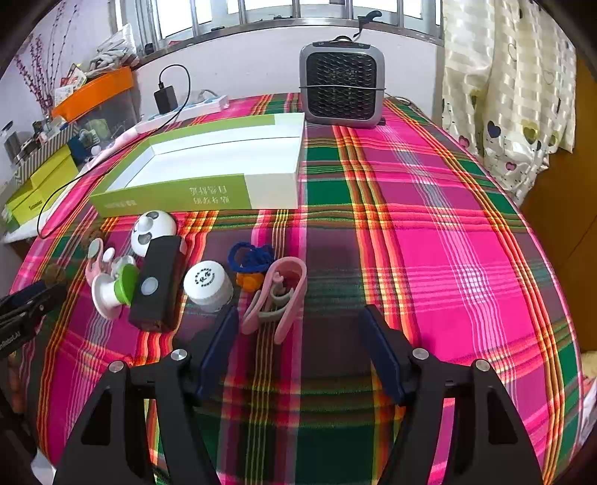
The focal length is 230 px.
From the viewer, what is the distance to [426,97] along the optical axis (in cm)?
48.4

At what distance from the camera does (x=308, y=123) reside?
0.993 ft

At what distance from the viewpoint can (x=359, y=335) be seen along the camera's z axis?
11.6 centimetres

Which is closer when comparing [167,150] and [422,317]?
[422,317]

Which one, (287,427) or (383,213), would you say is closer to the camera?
(287,427)

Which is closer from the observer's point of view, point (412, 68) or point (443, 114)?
point (412, 68)

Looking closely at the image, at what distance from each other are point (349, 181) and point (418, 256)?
0.098 meters

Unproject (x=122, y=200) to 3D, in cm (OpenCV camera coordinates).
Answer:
(-17.6, -5.0, 17.9)

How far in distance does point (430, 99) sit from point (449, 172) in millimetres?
492

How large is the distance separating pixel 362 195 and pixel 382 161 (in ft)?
0.249

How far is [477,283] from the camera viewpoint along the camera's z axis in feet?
0.415

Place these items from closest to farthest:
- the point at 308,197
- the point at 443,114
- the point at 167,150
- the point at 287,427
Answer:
1. the point at 287,427
2. the point at 308,197
3. the point at 167,150
4. the point at 443,114

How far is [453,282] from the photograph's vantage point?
0.130m

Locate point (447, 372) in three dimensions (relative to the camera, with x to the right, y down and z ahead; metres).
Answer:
(0.056, 0.045, 0.063)

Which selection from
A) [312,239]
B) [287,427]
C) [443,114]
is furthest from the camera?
[443,114]

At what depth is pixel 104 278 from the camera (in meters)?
0.118

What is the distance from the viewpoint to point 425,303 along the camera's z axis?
0.404 ft

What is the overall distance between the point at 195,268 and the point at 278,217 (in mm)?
78

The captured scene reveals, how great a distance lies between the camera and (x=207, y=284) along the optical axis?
0.397 feet

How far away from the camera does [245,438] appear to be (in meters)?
0.082

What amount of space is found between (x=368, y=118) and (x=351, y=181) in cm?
14.4

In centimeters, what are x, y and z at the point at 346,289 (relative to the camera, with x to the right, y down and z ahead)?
(2.9, 2.4, 13.4)

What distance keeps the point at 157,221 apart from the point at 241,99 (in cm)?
47.8
